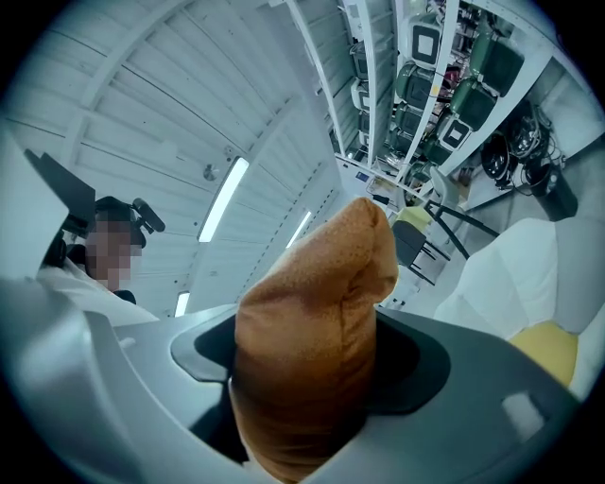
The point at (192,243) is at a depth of 6 ft.
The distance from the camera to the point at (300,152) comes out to 9 ft.
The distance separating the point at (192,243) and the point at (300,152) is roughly 8 ft.
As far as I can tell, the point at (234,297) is 13 ft from the camera.
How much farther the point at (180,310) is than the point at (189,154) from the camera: 2 ft.
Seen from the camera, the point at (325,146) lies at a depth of 9 ft.
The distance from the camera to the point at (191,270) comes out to 7 ft.
